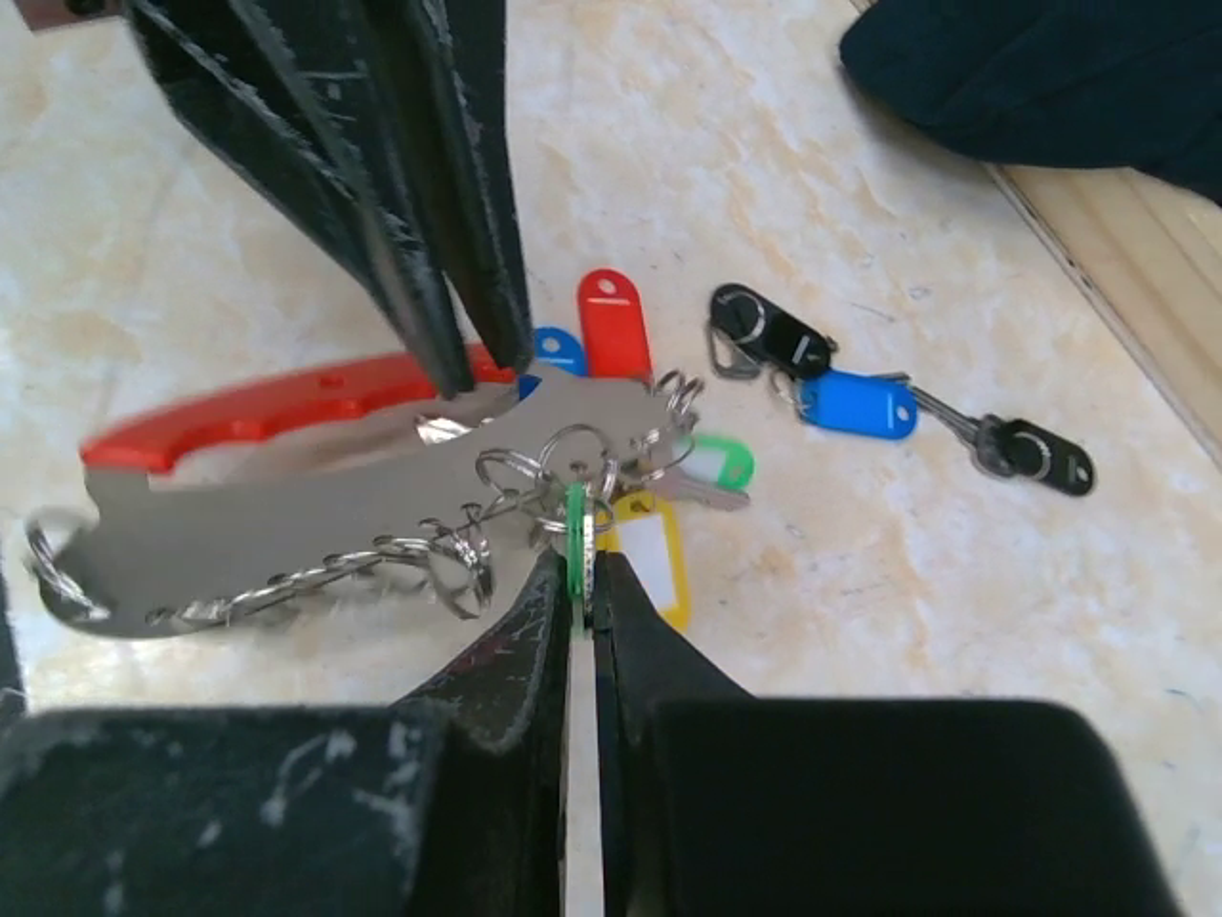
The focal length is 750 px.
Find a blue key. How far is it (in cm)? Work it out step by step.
Location: (867, 405)
Edges: (852, 433), (862, 375)
Size in the image = √((862 − 852)² + (433 − 375)²) = 59 px
True size ≈ 2.2 cm
Depth = focal length × true size / size in the image = 750 × 2.2 / 59 = 28.0 cm
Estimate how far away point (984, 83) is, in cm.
26.6
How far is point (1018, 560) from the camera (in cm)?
27.9
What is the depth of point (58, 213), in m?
0.209
